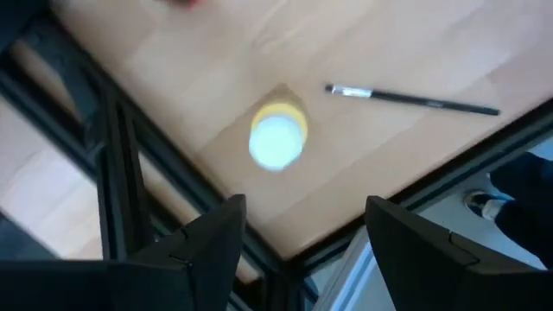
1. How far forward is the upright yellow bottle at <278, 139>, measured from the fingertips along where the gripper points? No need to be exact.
4 centimetres
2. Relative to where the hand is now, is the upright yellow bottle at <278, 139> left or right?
left
